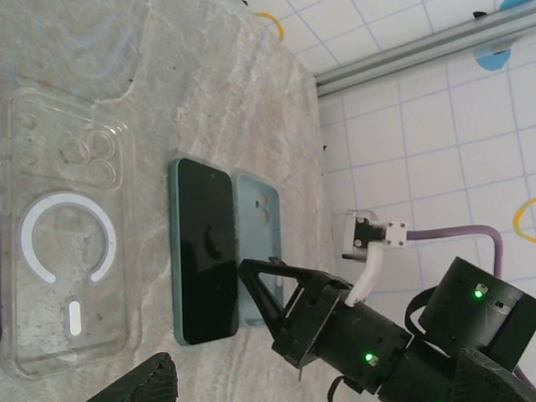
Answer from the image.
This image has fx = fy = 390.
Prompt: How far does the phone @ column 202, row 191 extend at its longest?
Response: ~0.146 m.

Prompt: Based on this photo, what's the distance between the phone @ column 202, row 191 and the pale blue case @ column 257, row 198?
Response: ~0.101 m.

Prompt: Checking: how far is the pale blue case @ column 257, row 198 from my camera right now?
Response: ~0.420 m.

